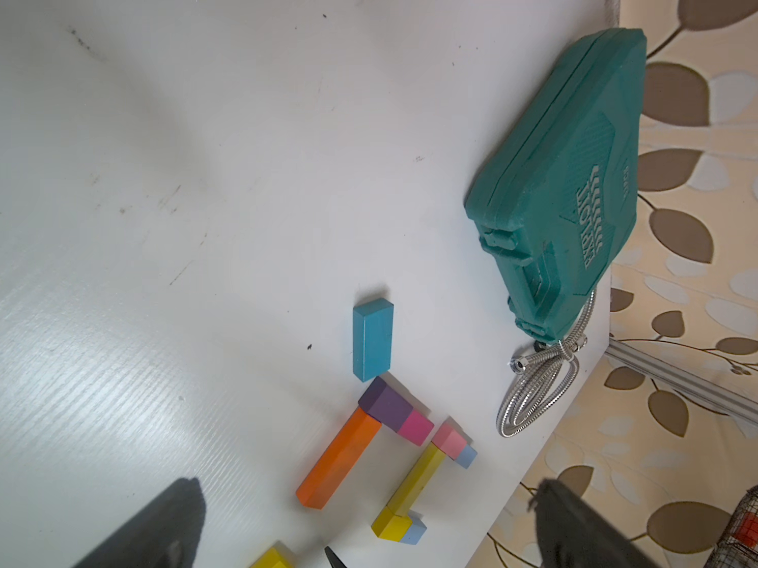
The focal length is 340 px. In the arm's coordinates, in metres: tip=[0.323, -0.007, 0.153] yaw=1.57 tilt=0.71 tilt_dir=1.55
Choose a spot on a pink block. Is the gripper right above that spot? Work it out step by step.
Pink block: at (416, 428)
Spot straight below the gripper: (206, 308)
Error right in the image ≈ 0.165 m
Error up in the image ≈ -0.183 m
Image right, in the arm's axes = (cos(yaw), sin(yaw)) = (cos(1.57), sin(1.57)) = (0.001, 1.000)
Image up, in the arm's axes = (-sin(yaw), cos(yaw)) = (-1.000, 0.001)
Move = error right × image right + error up × image up = 0.165 × (0.001, 1.000) + (-0.183) × (-1.000, 0.001) = (0.183, 0.165) m
Target = tip + move = (0.323, -0.007) + (0.183, 0.165) = (0.506, 0.158) m
Distance to move = √(0.183² + 0.165²) = 0.246 m
Lined up (within 0.02 m)? 0.246 ≥ 0.02, so no
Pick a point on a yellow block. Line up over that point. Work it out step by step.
Yellow block: at (429, 460)
Spot straight below the gripper: (206, 308)
Error right in the image ≈ 0.198 m
Error up in the image ≈ -0.256 m
Image right, in the arm's axes = (cos(yaw), sin(yaw)) = (cos(1.57), sin(1.57)) = (0.001, 1.000)
Image up, in the arm's axes = (-sin(yaw), cos(yaw)) = (-1.000, 0.001)
Move = error right × image right + error up × image up = 0.198 × (0.001, 1.000) + (-0.256) × (-1.000, 0.001) = (0.256, 0.198) m
Target = tip + move = (0.323, -0.007) + (0.256, 0.198) = (0.579, 0.191) m
Distance to move = √(0.256² + 0.198²) = 0.324 m
Already lined up (within 0.02 m)? 0.324 ≥ 0.02, so no
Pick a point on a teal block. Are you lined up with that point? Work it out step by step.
Teal block: at (371, 314)
Spot straight below the gripper: (206, 308)
Error right in the image ≈ 0.106 m
Error up in the image ≈ -0.035 m
Image right, in the arm's axes = (cos(yaw), sin(yaw)) = (cos(1.57), sin(1.57)) = (0.001, 1.000)
Image up, in the arm's axes = (-sin(yaw), cos(yaw)) = (-1.000, 0.001)
Move = error right × image right + error up × image up = 0.106 × (0.001, 1.000) + (-0.035) × (-1.000, 0.001) = (0.035, 0.106) m
Target = tip + move = (0.323, -0.007) + (0.035, 0.106) = (0.358, 0.099) m
Distance to move = √(0.035² + 0.106²) = 0.112 m
Lined up (within 0.02 m)? 0.112 ≥ 0.02, so no
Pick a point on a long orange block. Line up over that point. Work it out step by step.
Long orange block: at (320, 484)
Spot straight below the gripper: (206, 308)
Error right in the image ≈ 0.053 m
Error up in the image ≈ -0.174 m
Image right, in the arm's axes = (cos(yaw), sin(yaw)) = (cos(1.57), sin(1.57)) = (0.001, 1.000)
Image up, in the arm's axes = (-sin(yaw), cos(yaw)) = (-1.000, 0.001)
Move = error right × image right + error up × image up = 0.053 × (0.001, 1.000) + (-0.174) × (-1.000, 0.001) = (0.174, 0.053) m
Target = tip + move = (0.323, -0.007) + (0.174, 0.053) = (0.497, 0.046) m
Distance to move = √(0.174² + 0.053²) = 0.182 m
Already lined up (within 0.02 m)? 0.182 ≥ 0.02, so no
